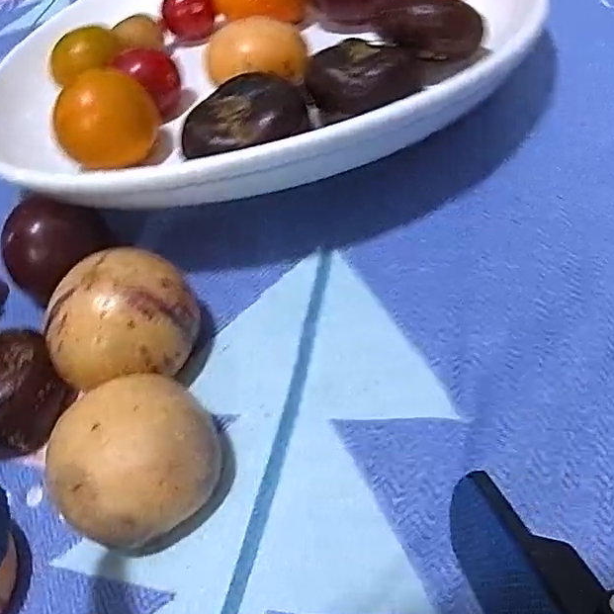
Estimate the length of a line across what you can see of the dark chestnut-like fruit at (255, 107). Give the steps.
Real size ≈ 4.0 cm
Opposite edges: (183, 126), (304, 96)
Size in the image = √((304 - 183)² + (126 - 96)²) = 125 px
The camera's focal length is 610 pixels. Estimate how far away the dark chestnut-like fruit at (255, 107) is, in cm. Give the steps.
Depth = focal length × real size / size in the image = 610 × 4.0 / 125 = 19.5 cm
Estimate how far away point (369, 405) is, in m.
0.152
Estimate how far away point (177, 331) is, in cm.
16.3
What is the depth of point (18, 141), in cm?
24.9
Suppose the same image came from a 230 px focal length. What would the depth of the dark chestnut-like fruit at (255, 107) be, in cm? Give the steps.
Depth = focal length × real size / size in the image = 230 × 4.0 / 125 = 7.4 cm
